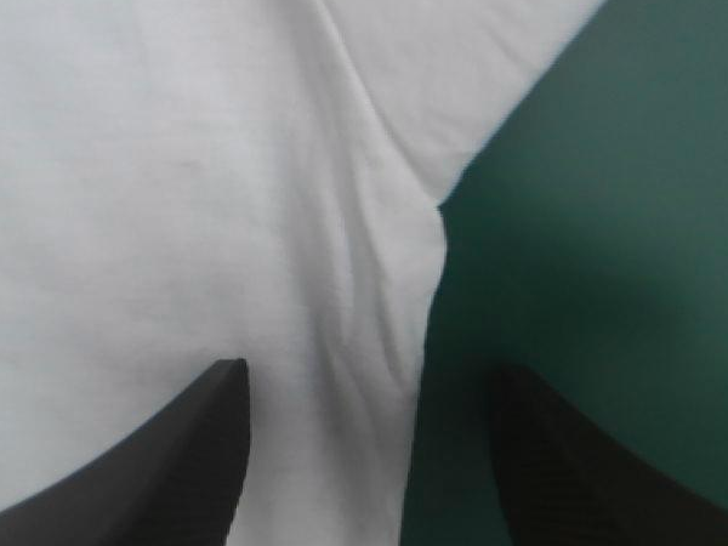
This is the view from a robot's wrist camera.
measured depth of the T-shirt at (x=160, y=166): 0.119 m.
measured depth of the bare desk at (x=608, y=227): 0.115 m.
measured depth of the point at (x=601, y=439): 0.091 m.
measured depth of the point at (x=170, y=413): 0.096 m.
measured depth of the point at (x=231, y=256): 0.125 m.
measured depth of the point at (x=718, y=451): 0.127 m.
